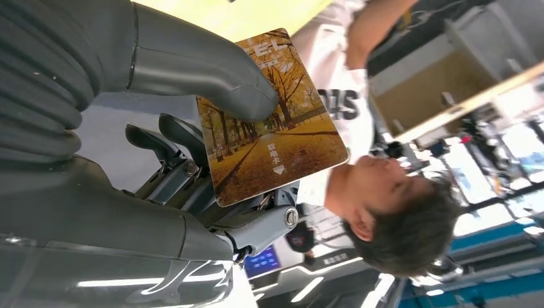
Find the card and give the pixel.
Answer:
[272, 121]

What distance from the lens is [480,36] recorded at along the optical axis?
253.3cm

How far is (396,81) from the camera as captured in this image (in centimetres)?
275.7

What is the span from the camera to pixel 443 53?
2.61m

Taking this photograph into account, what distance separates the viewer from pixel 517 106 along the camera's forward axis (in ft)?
7.72

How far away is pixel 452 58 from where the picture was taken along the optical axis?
2554mm

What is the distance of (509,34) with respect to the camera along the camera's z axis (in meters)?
2.44

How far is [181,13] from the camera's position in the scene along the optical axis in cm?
38.5
